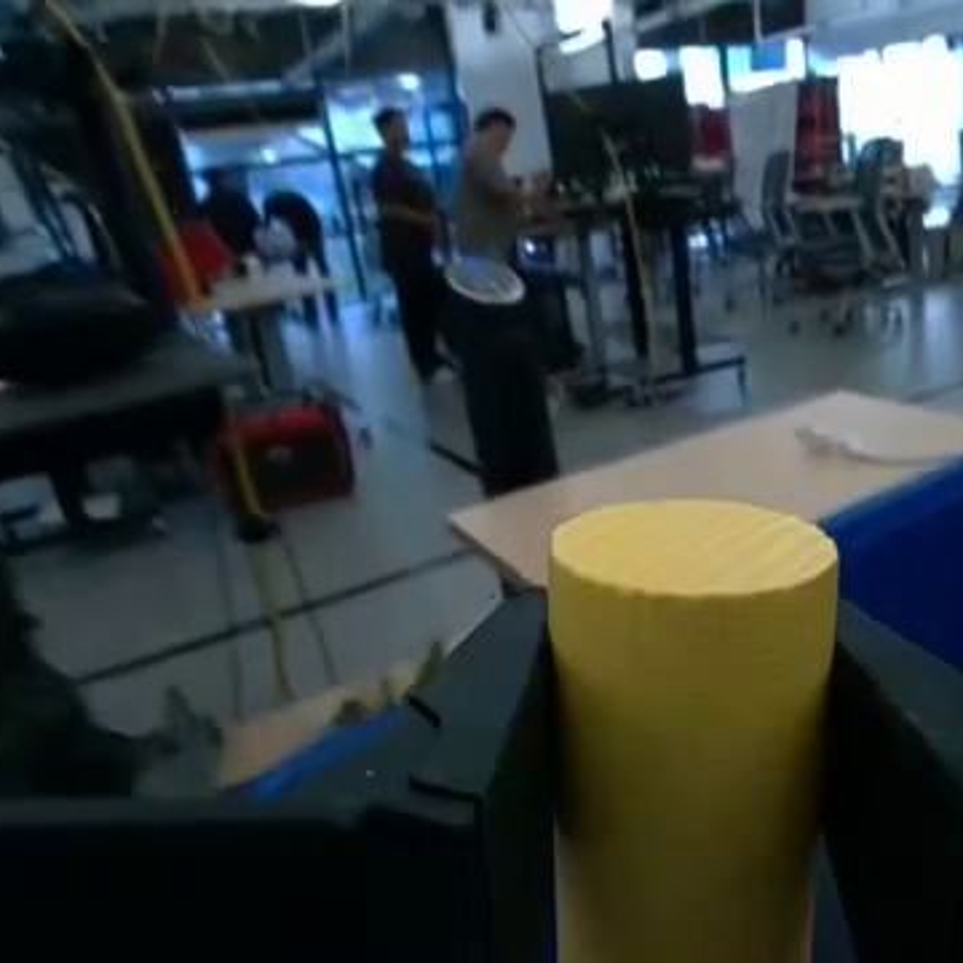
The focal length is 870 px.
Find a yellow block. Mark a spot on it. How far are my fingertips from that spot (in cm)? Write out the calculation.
Where the fingertips would meet: at (668, 632), depth ≈ 10.9 cm
Yellow block: at (691, 579), depth ≈ 8.3 cm
Forward = object depth - fingertip depth = 8.3 - 10.9 = -2.6 cm
Right of the fingertips ≈ 0.0 cm
Down from the fingertips ≈ -0.9 cm
Total distance = √(forward² + right² + down²) = √((-2.6)² + 0.0² + (-0.9)²) = 2.8 cm
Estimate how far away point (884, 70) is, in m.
4.50
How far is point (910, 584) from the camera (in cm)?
45.9
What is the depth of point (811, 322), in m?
4.71
